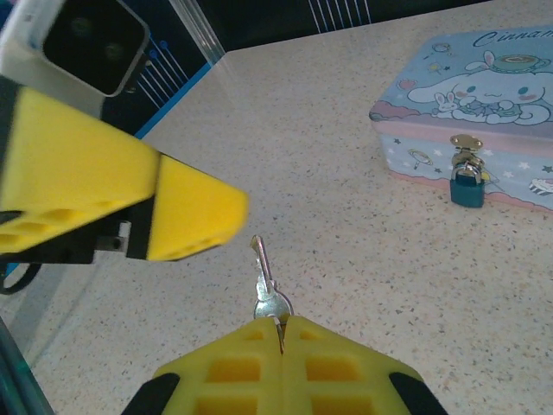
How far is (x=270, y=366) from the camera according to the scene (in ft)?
0.22

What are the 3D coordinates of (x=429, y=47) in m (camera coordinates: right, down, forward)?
(0.146, -0.157, 0.322)

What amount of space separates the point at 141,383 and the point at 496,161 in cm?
35.6

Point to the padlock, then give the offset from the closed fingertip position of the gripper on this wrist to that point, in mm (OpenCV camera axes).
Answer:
(468, 187), offset (150, -54, 174)

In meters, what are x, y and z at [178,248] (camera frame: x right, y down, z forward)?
(-0.047, 0.018, 0.162)

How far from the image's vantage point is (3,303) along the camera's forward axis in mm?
531

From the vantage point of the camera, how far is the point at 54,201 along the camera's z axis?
8.8 centimetres

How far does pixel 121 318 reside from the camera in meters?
0.39

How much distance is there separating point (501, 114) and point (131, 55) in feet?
0.79

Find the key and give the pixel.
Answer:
[265, 279]

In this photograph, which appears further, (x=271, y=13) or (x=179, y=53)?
(x=179, y=53)

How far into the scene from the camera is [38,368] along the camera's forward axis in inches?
15.47

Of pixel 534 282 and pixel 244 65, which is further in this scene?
pixel 244 65

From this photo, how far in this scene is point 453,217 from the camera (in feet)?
0.93

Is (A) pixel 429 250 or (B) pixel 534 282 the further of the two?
(A) pixel 429 250

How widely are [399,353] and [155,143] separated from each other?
590mm

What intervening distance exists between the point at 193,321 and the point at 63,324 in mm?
212

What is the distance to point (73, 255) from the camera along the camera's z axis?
0.515 ft

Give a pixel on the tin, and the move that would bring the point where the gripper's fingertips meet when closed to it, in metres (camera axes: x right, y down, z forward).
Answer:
[518,111], offset (0.163, -0.102, 0.135)

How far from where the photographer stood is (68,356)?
0.38 m
